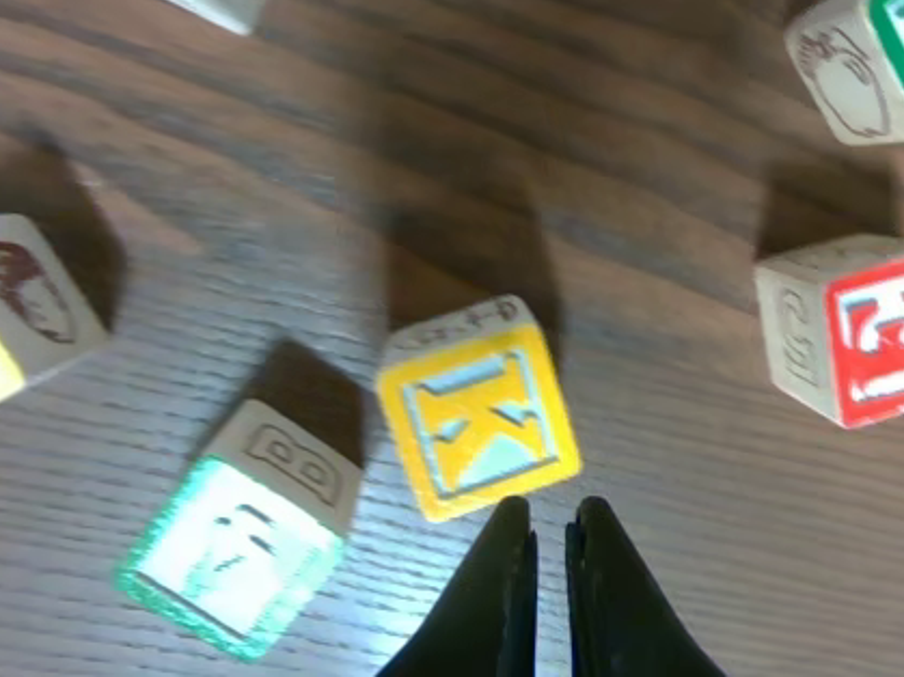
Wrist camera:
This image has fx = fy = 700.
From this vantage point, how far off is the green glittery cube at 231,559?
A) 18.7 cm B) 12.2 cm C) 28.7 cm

B

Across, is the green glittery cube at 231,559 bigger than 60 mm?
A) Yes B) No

B

